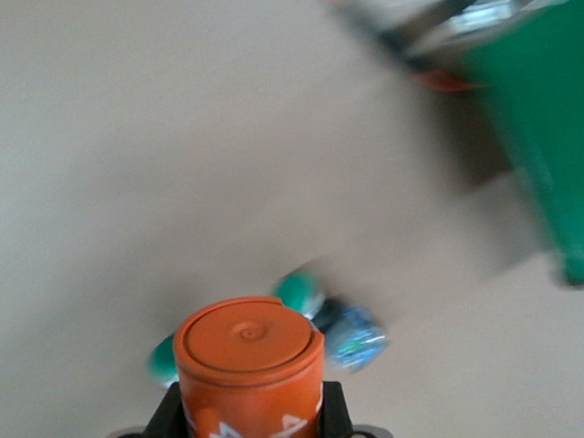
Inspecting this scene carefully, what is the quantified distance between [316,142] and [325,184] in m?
0.028

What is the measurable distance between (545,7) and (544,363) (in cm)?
28.3

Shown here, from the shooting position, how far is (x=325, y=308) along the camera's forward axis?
29.2 cm

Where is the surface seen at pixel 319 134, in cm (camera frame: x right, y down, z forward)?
(1.7, -5.2, 27.0)

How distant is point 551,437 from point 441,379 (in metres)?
0.138

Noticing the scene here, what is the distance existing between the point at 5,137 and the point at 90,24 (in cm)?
8.3

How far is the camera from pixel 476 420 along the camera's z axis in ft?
1.211

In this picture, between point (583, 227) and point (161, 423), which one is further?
point (583, 227)

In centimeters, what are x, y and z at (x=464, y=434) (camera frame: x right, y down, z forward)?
(15.2, 18.9, 37.4)

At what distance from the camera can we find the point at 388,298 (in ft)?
1.038

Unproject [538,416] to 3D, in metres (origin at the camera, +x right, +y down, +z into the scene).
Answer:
(0.217, 0.173, 0.375)

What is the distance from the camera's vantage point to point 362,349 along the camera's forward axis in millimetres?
295

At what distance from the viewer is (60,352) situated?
304 millimetres

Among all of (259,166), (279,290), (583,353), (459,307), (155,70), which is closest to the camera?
(155,70)

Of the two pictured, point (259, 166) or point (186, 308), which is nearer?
point (259, 166)

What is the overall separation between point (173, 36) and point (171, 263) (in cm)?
13.9

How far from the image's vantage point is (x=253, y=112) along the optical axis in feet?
0.857

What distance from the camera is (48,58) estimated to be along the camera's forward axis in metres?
0.240

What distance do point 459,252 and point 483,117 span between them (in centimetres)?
9.3

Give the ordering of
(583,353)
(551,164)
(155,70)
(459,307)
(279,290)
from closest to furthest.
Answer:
(551,164)
(155,70)
(279,290)
(459,307)
(583,353)

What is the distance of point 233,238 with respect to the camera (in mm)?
288

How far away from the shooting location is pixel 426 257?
308 millimetres

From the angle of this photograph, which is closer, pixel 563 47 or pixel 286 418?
pixel 286 418
